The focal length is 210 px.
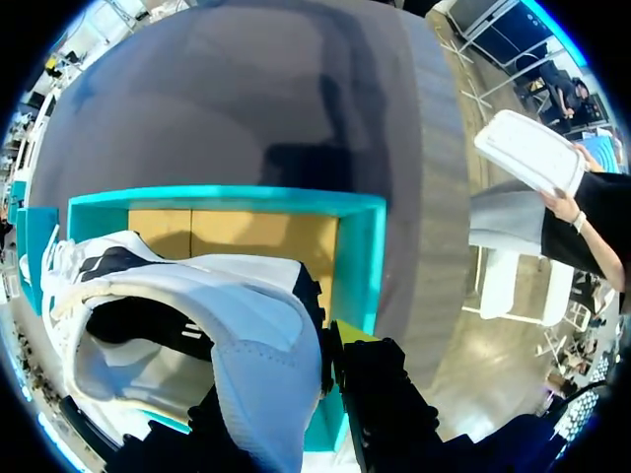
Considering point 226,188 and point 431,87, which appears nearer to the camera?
point 226,188

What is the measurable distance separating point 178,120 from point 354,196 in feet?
1.074

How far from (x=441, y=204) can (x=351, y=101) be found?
220 mm

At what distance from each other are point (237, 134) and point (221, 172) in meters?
0.063

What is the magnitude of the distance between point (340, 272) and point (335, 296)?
0.037 metres

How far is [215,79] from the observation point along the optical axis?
0.252 metres

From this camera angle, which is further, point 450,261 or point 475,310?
point 475,310

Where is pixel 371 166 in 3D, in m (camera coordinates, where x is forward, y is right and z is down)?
(0.280, 0.083, -0.109)

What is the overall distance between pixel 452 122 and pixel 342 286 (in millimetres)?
369

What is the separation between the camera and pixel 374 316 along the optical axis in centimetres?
14.8

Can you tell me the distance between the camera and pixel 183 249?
10.36 inches

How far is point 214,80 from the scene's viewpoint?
252 mm

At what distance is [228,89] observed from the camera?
0.839 ft

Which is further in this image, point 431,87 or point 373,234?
point 431,87

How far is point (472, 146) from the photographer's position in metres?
1.103

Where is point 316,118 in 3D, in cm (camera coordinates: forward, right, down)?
(27.0, 0.4, -18.1)

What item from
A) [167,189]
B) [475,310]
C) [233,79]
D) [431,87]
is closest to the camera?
[167,189]

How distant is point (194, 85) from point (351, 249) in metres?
0.386

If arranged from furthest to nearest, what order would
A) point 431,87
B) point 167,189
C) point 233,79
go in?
point 431,87, point 233,79, point 167,189

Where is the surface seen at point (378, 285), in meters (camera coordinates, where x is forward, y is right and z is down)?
(0.147, 0.047, 0.033)

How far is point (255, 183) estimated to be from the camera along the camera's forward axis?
0.887 feet

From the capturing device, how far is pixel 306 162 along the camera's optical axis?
0.897ft

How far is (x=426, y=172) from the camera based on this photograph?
287 millimetres
